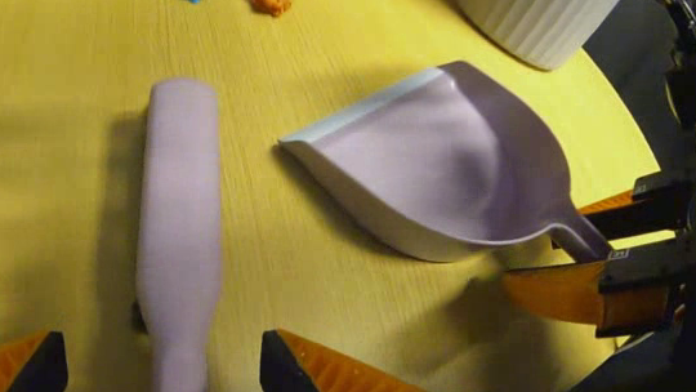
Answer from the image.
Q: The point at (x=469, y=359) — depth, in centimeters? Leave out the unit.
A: 24.9
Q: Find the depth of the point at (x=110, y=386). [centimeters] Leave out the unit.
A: 15.5
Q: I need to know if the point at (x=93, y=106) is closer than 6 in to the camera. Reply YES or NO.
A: NO
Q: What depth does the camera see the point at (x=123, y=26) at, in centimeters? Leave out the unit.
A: 25.7
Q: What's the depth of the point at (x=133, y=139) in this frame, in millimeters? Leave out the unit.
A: 217
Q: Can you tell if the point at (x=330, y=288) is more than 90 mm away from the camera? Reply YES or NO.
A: YES
